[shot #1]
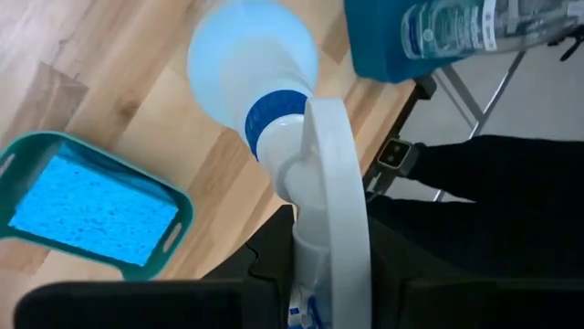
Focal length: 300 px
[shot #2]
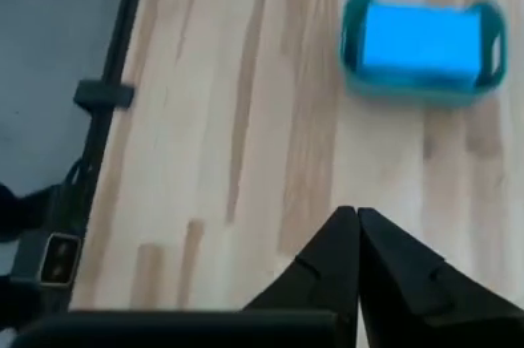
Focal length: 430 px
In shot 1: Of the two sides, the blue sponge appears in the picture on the left.
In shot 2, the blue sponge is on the right.
